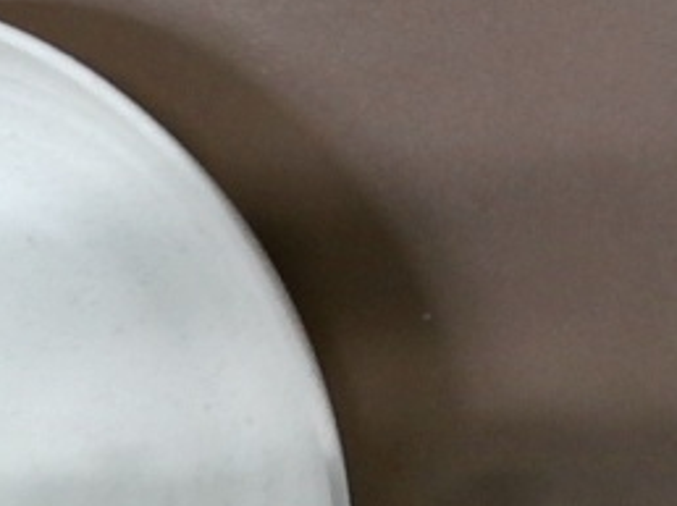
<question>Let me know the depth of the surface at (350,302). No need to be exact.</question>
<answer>about 8 inches</answer>
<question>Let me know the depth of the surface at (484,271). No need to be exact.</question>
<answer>about 7 inches</answer>
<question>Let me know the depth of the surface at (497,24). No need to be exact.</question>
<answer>about 7 inches</answer>
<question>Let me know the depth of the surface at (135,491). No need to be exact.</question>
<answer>about 8 inches</answer>
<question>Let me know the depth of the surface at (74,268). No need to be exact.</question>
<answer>about 8 inches</answer>
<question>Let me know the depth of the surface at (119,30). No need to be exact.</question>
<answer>about 8 inches</answer>
